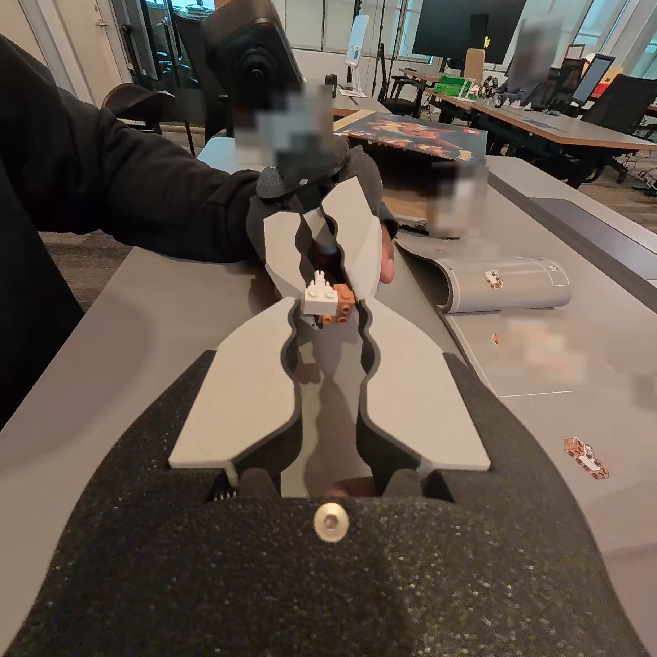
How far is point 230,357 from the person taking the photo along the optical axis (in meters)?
0.091

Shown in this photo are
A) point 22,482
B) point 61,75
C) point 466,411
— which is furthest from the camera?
point 61,75

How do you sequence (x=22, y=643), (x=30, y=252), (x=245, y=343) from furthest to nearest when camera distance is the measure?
1. (x=30, y=252)
2. (x=245, y=343)
3. (x=22, y=643)

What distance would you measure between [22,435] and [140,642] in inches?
8.27

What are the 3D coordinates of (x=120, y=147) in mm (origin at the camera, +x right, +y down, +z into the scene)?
(-205, -179, 284)

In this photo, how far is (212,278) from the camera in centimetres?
29.5

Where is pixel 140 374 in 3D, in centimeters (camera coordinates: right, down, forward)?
(-13.5, 3.3, 21.1)

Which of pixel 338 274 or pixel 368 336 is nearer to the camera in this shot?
pixel 368 336

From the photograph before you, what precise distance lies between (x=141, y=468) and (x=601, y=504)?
24.0cm

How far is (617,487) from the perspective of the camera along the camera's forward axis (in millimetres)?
179

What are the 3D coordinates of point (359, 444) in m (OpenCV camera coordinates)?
(0.008, 0.031, 0.078)

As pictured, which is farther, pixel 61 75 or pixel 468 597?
pixel 61 75

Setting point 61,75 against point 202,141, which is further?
point 202,141

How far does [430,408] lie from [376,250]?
0.333 ft

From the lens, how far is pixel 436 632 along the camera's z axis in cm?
4.0

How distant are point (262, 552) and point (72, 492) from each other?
176 mm

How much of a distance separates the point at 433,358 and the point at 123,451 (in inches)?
3.33

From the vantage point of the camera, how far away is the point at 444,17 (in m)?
4.189

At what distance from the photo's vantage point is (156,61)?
1.270m

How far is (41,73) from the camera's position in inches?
9.67

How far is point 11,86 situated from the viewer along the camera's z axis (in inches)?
8.50

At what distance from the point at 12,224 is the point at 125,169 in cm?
12.0

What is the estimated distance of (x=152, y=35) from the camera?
47.99 inches
